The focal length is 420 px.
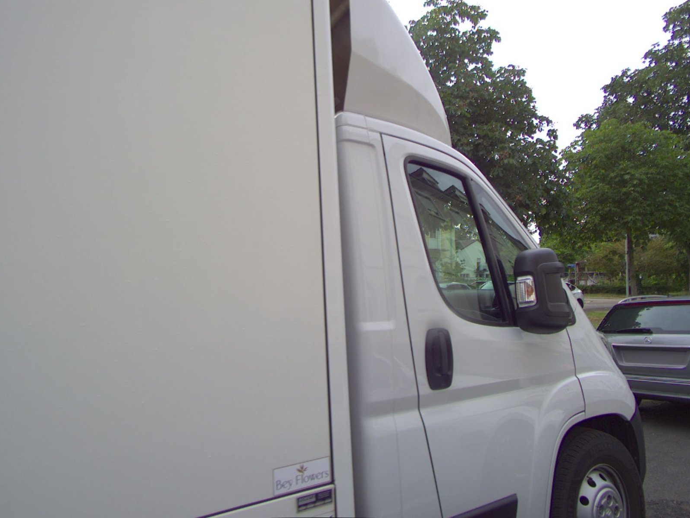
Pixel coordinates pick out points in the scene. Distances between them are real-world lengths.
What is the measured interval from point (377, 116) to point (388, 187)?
0.95ft

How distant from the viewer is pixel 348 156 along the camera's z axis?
4.69 ft

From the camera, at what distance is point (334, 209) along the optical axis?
1479mm

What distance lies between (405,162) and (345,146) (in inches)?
14.1

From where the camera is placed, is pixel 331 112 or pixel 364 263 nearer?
pixel 364 263

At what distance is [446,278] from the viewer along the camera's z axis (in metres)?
1.60

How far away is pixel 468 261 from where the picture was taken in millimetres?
1839

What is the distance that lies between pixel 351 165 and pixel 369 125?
10.5 inches

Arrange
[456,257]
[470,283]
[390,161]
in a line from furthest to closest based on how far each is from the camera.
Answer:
[470,283]
[456,257]
[390,161]

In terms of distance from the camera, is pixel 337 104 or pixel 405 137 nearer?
pixel 337 104

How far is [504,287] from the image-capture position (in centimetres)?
183

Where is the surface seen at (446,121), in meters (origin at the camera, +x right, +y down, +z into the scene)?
(0.47, -0.61, 2.01)

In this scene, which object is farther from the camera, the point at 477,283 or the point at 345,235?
the point at 477,283

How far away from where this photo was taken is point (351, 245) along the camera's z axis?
55.5 inches

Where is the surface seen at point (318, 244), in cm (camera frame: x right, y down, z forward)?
(-7, -4, 119)

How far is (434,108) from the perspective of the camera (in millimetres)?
2047

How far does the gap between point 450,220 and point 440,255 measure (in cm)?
15

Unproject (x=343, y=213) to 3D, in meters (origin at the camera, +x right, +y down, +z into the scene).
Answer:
(0.00, -0.15, 1.45)

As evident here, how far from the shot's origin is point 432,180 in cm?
178

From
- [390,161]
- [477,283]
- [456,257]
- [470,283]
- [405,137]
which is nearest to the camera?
[390,161]

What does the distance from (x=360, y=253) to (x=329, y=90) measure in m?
0.58

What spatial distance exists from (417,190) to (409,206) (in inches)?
4.5

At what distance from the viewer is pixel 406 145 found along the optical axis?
1774 millimetres
